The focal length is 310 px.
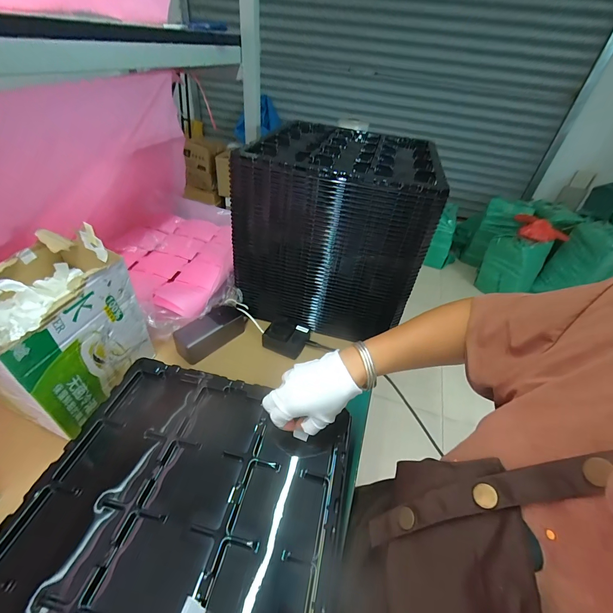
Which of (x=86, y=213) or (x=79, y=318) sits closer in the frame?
(x=79, y=318)

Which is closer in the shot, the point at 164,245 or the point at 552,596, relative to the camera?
the point at 552,596

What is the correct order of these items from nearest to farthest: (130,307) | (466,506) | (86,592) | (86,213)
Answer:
(466,506)
(86,592)
(130,307)
(86,213)

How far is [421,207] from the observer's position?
459 millimetres

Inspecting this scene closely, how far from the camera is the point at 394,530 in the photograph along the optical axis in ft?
0.893

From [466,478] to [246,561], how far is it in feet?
0.815

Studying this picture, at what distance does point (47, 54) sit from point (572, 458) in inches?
24.48

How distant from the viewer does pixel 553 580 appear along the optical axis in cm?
19.4

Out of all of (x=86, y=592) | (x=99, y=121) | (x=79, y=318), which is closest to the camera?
(x=86, y=592)

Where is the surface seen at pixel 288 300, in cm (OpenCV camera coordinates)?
(-4.1, -1.3, 69.0)

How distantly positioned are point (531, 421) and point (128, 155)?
33.99 inches

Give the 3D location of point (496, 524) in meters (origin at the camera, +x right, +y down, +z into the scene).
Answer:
(0.138, 0.159, 0.226)

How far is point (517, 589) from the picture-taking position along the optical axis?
0.639 feet

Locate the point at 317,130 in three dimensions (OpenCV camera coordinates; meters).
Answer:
(0.027, -0.443, 0.780)

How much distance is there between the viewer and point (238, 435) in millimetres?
422

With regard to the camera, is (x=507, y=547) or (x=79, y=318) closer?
(x=507, y=547)

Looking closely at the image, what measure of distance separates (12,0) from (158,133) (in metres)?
0.306

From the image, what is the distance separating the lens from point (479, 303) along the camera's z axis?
415 mm

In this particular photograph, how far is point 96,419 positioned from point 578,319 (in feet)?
1.794

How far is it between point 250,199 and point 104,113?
0.377 meters

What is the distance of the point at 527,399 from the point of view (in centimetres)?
25.3

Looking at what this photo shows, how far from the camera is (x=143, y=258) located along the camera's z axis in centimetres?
70.1

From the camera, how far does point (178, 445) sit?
15.74 inches
